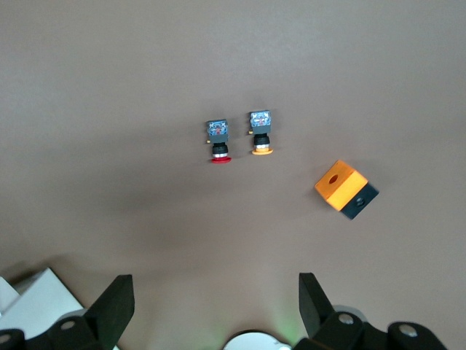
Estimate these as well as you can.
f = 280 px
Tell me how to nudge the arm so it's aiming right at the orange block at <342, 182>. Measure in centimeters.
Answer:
20.2 centimetres right, 1.0 centimetres up.
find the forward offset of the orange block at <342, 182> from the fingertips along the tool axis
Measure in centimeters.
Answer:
32.9 centimetres.
